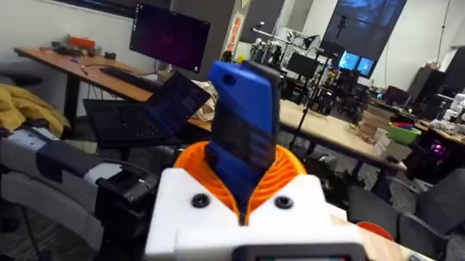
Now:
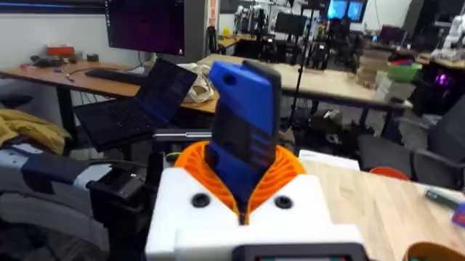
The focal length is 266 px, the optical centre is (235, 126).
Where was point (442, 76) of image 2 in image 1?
[438, 145]
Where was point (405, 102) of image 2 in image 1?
[400, 163]
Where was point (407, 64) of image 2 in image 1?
[407, 127]
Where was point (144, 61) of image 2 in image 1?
[159, 69]
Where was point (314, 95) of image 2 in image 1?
[313, 137]
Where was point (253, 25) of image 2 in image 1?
[267, 58]
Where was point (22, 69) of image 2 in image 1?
[40, 52]
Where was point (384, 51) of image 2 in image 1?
[387, 110]
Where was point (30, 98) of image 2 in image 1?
[40, 80]
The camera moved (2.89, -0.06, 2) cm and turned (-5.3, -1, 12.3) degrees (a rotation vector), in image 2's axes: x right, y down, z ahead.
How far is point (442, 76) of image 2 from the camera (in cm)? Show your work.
Match in image 1: (438, 145)
Lens distortion: small
Corrected for the turn = (438, 145) rotated by (5.3, 1, -12.3) degrees = (443, 76)
Shift in x = 443 - 442 = 1 px, too small to triangulate
Depth by eye ≈ 378.3 cm
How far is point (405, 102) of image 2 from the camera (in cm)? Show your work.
Match in image 1: (400, 163)
Lens distortion: small
Corrected for the turn = (400, 163) rotated by (5.3, 1, -12.3) degrees = (408, 102)
Shift in x = 408 - 405 = 3 px, too small to triangulate
Depth by eye ≈ 187.5 cm
